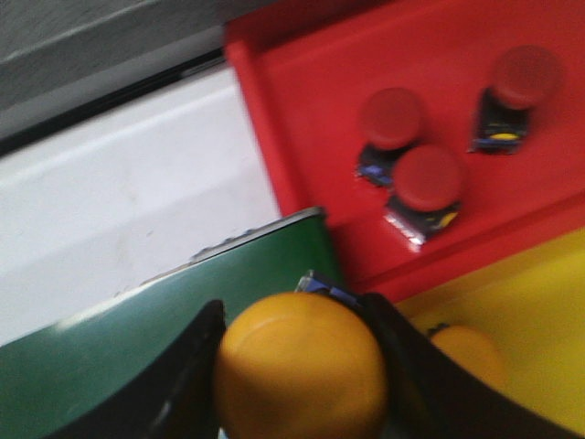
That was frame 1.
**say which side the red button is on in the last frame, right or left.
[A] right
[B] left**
A

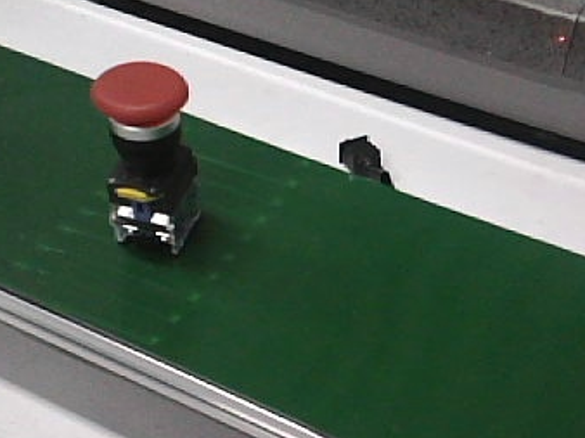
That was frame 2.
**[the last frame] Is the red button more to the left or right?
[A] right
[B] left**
B

